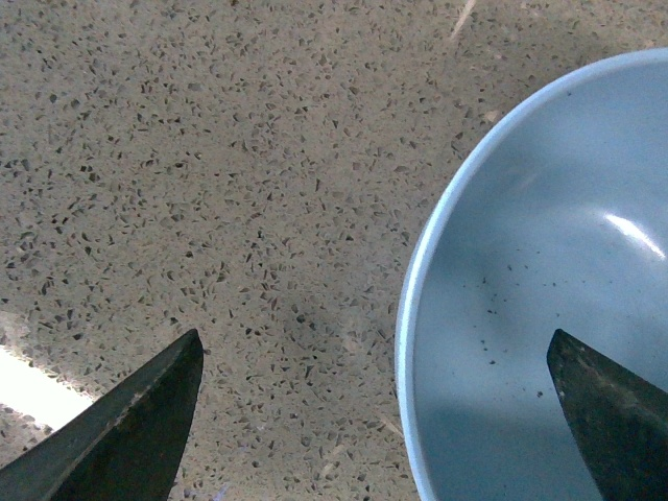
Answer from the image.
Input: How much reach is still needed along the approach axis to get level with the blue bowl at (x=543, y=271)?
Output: Approx. 0.042 m
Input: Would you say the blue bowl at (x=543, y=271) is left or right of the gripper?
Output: Right
